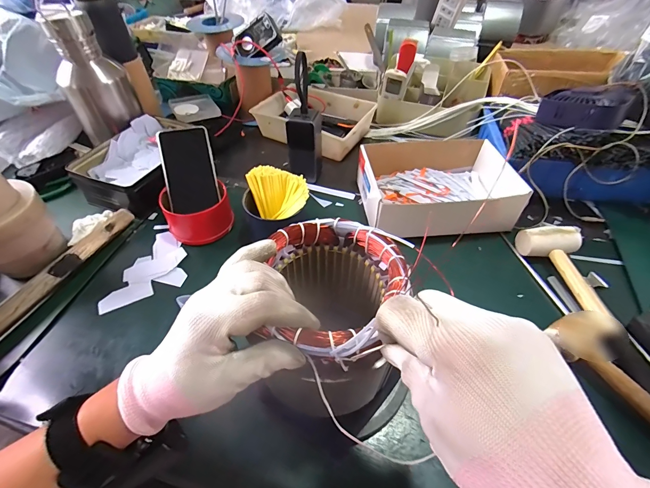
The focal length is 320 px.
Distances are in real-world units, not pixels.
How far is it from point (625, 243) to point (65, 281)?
0.891m

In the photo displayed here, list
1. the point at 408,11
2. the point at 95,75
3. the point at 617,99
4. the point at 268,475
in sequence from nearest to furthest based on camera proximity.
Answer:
1. the point at 268,475
2. the point at 617,99
3. the point at 95,75
4. the point at 408,11

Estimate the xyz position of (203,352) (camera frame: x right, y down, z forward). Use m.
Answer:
(-0.082, 0.073, 0.217)

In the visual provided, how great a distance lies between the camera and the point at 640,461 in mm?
362

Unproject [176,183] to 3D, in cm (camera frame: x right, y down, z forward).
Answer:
(-24.0, -9.8, 52.0)

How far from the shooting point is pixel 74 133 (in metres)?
0.685

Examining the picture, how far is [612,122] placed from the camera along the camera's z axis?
50.4 cm

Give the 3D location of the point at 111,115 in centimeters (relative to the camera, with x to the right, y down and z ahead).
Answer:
(-42.6, -25.6, 64.1)

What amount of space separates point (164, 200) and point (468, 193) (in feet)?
1.708

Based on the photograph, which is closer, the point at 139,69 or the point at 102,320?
the point at 102,320

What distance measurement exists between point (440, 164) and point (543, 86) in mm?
280

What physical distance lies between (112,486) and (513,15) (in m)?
1.356

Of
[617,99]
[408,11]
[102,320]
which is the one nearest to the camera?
[102,320]

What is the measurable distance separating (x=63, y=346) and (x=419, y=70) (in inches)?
33.24

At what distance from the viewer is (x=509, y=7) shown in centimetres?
97.2

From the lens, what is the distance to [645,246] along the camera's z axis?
1.771 feet

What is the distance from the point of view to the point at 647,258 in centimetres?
52.4

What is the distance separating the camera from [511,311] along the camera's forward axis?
0.445 m

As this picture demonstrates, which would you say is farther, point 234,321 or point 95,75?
point 95,75

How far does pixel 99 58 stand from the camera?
0.600 metres

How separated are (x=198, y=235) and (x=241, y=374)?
1.125ft

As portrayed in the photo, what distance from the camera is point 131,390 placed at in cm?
23.1
